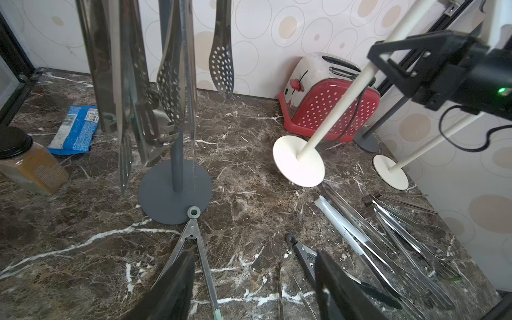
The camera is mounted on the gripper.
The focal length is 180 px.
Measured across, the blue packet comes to 6 cm.
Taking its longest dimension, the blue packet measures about 12 cm.
